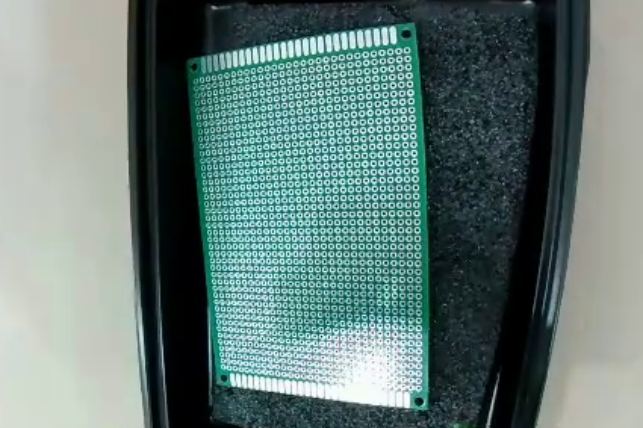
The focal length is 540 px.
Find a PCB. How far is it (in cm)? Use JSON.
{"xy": [313, 214], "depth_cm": 17.2}
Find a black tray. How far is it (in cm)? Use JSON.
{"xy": [145, 221], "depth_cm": 17.9}
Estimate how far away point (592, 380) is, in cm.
15.7
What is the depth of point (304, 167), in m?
0.170
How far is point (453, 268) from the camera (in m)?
0.158
